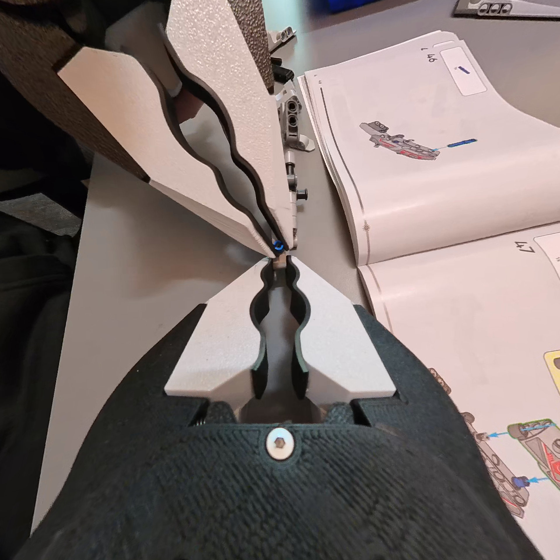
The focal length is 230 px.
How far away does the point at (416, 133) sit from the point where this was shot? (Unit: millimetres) 168 millimetres
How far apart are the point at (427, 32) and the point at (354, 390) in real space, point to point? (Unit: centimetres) 30.2 centimetres
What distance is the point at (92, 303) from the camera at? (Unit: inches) 7.1 inches
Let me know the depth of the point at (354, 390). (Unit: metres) 0.064 metres
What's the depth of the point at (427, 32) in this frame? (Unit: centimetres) 20.4 centimetres
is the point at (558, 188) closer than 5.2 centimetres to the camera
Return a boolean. False
